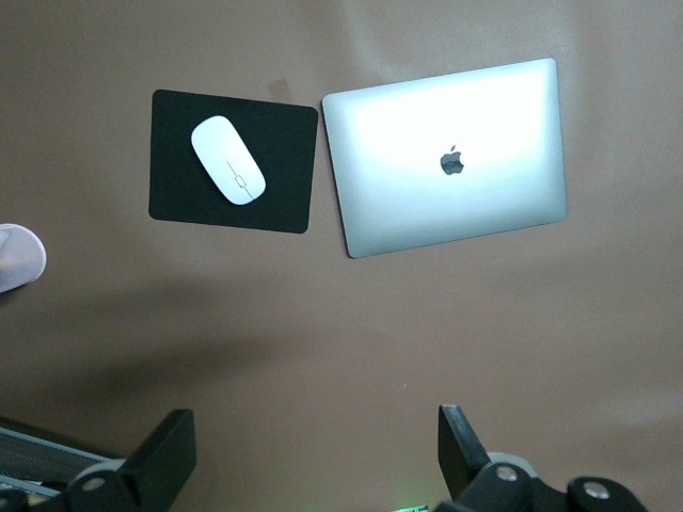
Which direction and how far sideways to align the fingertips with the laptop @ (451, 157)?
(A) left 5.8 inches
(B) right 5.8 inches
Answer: B
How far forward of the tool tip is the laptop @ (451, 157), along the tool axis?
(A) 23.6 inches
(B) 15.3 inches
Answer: B
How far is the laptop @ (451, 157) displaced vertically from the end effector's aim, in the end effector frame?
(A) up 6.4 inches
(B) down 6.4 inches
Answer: A
